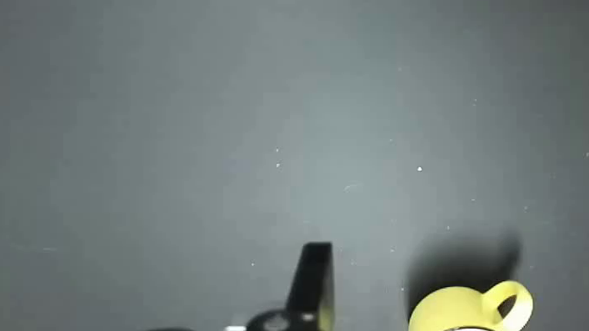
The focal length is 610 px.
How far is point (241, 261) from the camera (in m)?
0.55
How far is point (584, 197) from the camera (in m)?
0.54
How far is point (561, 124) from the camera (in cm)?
51.7
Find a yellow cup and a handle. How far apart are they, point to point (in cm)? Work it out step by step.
Yellow cup: pixel (455, 308), depth ≈ 51.2 cm
Handle: pixel (506, 289), depth ≈ 52.8 cm
Gap in the image plane ≈ 4.8 cm
Depth gap = 52.8 − 51.2 = 1.6 cm
Total distance = √(gap in the image plane² + depth gap²) = √(4.8² + 1.6²) = 5.1 cm
